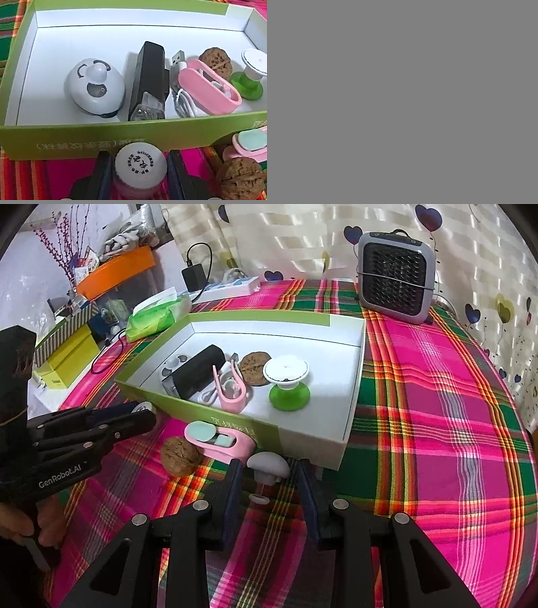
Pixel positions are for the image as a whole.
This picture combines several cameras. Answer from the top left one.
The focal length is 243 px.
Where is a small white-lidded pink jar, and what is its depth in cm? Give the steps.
Position in the image: (139, 170)
Opposite edges: (140, 141), (140, 199)
Span in pixels = 199 - 141 = 58 px
Actual span ≈ 3.0 cm
Depth = focal length * actual span / span in pixels = 243 * 3.0 / 58 = 12.6 cm
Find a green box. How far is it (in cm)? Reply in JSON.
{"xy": [68, 139], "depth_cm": 12.0}
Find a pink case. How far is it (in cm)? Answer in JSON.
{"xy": [212, 87], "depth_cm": 16.0}
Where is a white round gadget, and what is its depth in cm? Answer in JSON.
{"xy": [95, 87], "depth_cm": 15.1}
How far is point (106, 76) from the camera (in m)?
0.16
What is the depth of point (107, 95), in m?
0.15
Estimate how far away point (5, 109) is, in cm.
12.5
